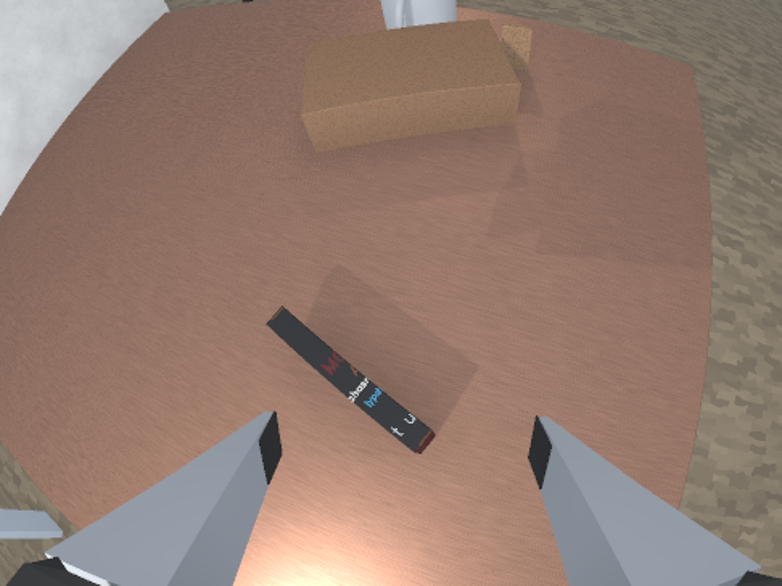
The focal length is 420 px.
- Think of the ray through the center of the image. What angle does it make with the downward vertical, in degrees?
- approx. 24 degrees
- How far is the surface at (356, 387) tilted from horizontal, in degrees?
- approx. 0 degrees
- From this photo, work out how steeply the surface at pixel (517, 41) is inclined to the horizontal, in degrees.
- approx. 90 degrees
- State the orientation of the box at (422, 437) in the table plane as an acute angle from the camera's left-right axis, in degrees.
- approx. 40 degrees
